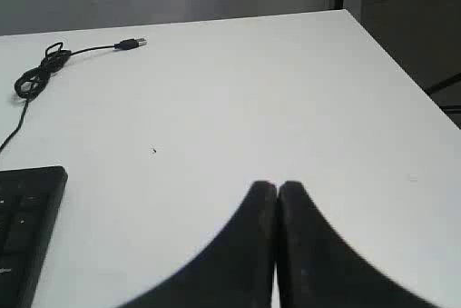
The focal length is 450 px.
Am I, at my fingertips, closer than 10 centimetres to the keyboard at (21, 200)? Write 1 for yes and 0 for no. 0
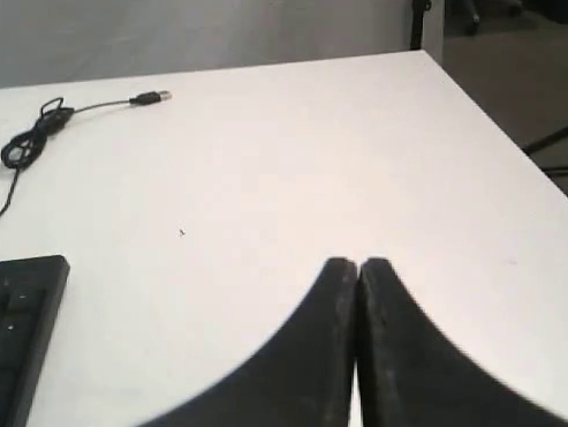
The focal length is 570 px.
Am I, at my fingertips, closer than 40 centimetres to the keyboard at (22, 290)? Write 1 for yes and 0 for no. 1
